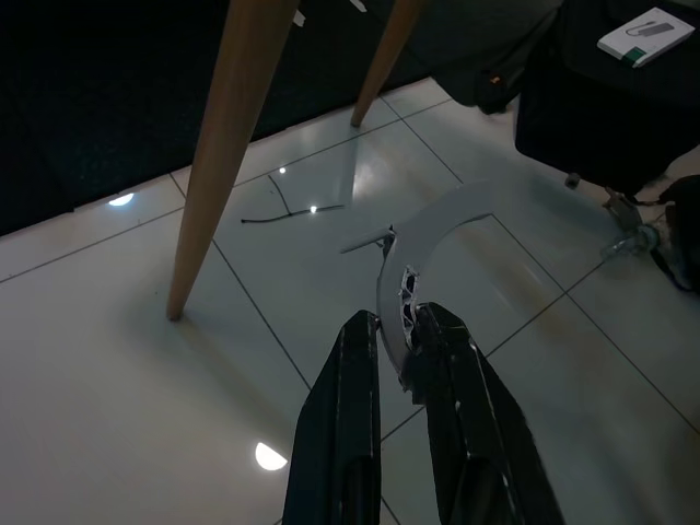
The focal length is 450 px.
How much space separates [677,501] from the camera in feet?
2.615

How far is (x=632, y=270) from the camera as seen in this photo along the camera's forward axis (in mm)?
1036

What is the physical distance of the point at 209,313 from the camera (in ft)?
2.659

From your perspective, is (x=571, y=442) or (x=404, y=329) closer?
(x=404, y=329)

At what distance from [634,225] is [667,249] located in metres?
0.094

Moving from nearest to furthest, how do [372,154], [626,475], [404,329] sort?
1. [404,329]
2. [626,475]
3. [372,154]

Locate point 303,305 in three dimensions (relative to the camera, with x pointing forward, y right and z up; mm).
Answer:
(849, -95, -89)

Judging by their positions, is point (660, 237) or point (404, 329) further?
point (660, 237)

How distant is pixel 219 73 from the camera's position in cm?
36.9

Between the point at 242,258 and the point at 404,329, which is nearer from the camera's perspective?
the point at 404,329

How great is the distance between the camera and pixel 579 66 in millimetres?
957

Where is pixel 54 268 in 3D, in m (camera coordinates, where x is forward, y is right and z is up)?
(0.815, -0.552, -0.018)

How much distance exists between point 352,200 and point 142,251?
1.471 ft

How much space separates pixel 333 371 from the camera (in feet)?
0.272

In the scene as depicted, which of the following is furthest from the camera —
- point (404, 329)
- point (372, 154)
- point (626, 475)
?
point (372, 154)

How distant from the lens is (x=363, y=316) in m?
0.102

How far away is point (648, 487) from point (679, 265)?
0.519 m

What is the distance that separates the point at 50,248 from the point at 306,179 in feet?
1.725

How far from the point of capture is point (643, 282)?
102.1cm

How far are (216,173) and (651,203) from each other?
115.7cm

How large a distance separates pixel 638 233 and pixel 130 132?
1.204 metres

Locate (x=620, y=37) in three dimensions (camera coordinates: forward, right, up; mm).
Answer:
(1003, 604, 500)

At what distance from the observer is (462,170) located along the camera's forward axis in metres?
1.123
